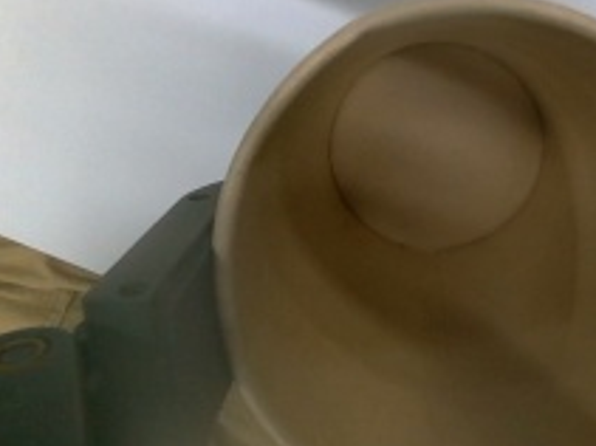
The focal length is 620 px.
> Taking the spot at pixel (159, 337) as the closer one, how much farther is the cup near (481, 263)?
6.0 cm
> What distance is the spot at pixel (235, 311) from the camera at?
7.6 cm
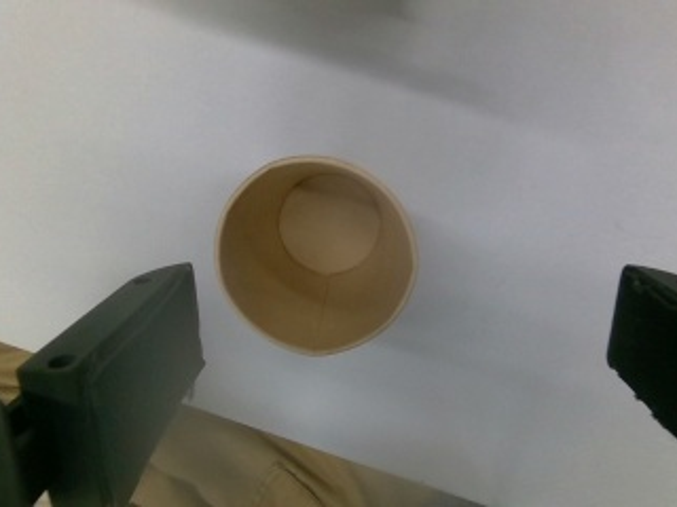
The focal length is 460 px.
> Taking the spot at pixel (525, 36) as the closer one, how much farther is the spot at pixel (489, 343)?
3.7 cm
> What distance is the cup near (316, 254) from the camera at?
24.5 cm
